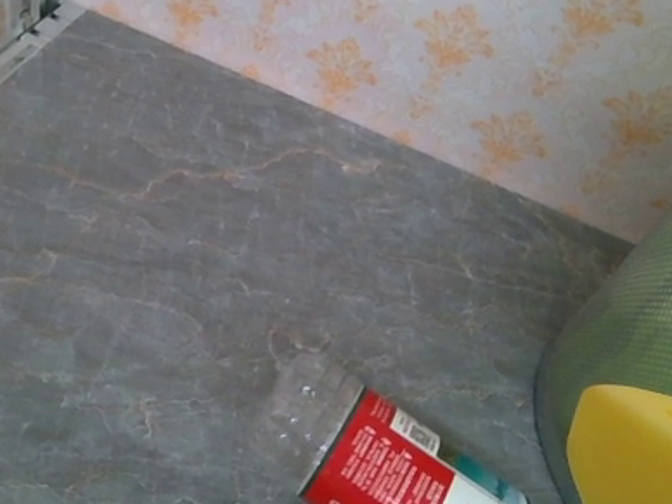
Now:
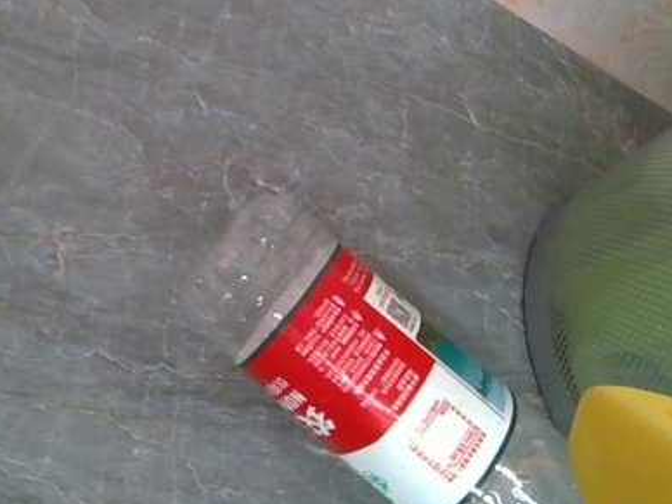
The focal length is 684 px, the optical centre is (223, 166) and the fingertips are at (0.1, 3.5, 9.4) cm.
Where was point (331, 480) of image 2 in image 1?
out of view
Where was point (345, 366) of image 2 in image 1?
[382, 483]
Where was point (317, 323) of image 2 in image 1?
[355, 449]
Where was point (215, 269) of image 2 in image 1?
[271, 416]
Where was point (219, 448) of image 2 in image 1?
out of view
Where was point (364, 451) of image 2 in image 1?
out of view
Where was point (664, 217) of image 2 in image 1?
[623, 334]
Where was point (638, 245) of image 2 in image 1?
[610, 360]
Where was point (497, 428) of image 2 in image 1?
out of view
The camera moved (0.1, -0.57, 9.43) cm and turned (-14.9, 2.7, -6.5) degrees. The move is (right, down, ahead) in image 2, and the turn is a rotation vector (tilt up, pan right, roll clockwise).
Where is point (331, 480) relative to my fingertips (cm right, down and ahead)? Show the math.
Match in image 1: out of view, so can't triangulate
Depth ≈ 28.1 cm
Right of the camera = (x - centre x) × depth / focal length = (331 - 223) × 28.1 / 684 = 4.4 cm
Down from the camera = (y - centre y) × depth / focal length = (480 - 166) × 28.1 / 684 = 12.9 cm
From the fingertips = (right, down, depth) - fingertips = (4.4, 12.9, 28.1) - (0.1, 3.5, 9.4) = (4.3, 9.4, 18.7) cm
Is that point where the fingertips would close? no
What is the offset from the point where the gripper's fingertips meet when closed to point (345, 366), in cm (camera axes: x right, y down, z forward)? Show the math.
Match in image 1: (382, 483)
Lens distortion: small
Corrected for the turn = (382, 483) rotated by (14.9, -2.7, 6.5) degrees = (313, 297)
Disparity in y = 297 - 366 = -69 px
Pixels from centre = 297 - 166 = 131 px
Depth = (focal length × move down - pixels from centre × move ahead) / disparity = (684 × (-0.57) - 131 × 9.43) / (-69) = (-389.88 - 1235.33) / (-69) = -1625.21 / (-69) = 23.6 cm
Right of the camera = (x - centre x) × depth / focal length = (345 - 223) × 23.6 / 684 = 4.2 cm
Down from the camera = (y - centre y) × depth / focal length = (366 - 166) × 23.6 / 684 = 6.9 cm
From the fingertips = (right, down, depth) - fingertips = (4.2, 6.9, 23.6) - (0.1, 3.5, 9.4) = (4.1, 3.4, 14.2) cm
Is that point where the fingertips would close? no
